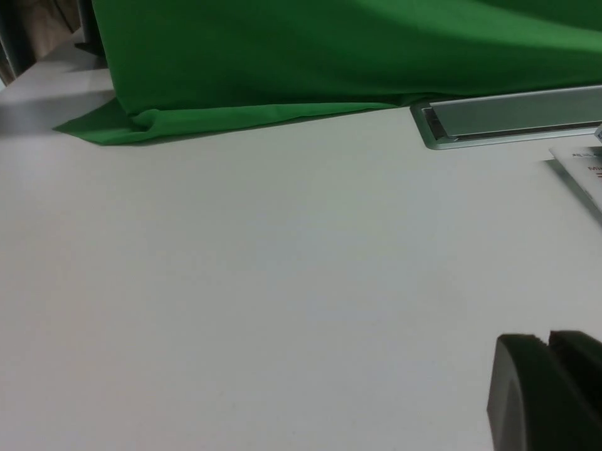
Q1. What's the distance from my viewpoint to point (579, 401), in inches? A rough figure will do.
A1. Depth: 3 inches.

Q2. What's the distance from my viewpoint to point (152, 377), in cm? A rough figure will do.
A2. The camera is 31 centimetres from point (152, 377).

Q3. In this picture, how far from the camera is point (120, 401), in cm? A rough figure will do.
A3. Its depth is about 30 centimetres.

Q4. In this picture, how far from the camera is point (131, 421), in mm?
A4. Estimated at 288 millimetres.

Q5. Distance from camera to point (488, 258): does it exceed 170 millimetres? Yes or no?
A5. Yes.

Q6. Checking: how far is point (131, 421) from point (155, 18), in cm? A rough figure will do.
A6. Roughly 38 centimetres.

